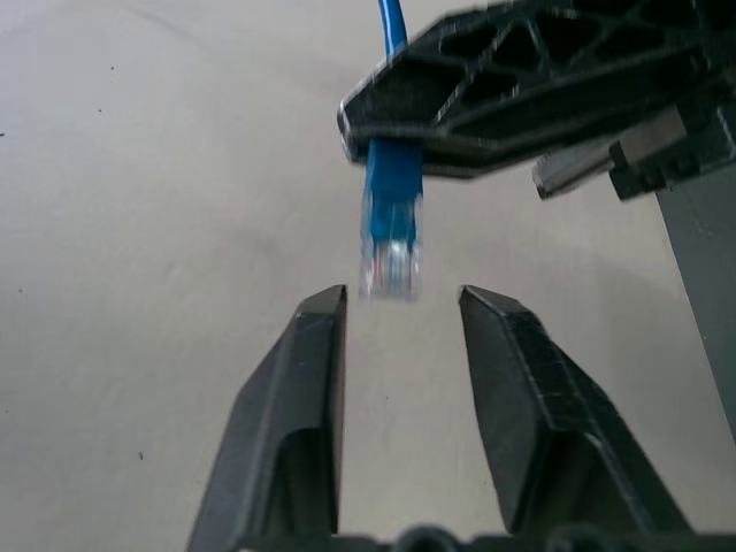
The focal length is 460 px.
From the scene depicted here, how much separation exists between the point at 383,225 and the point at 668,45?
6.1 centimetres

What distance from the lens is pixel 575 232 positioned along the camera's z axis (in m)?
0.220

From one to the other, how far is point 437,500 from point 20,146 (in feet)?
0.631

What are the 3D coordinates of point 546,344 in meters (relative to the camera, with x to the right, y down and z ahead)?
(0.030, 0.011, 0.075)

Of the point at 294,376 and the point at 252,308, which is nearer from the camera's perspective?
the point at 294,376

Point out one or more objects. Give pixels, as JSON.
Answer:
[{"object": "blue cable", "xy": [391, 190]}]

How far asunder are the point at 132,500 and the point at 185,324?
5.2cm

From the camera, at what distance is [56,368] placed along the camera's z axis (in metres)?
0.125

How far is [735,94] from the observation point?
0.283 feet

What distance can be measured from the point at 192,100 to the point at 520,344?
0.631ft

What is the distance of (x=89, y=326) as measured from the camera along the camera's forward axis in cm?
13.5

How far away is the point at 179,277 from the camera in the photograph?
15.3 centimetres

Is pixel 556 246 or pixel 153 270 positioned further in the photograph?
pixel 556 246

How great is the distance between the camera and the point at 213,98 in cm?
21.0

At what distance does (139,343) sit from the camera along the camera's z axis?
0.135m

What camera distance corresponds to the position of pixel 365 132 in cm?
8.6

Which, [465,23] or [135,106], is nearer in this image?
[465,23]

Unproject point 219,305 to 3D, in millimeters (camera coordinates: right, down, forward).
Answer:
(-49, 9, 150)
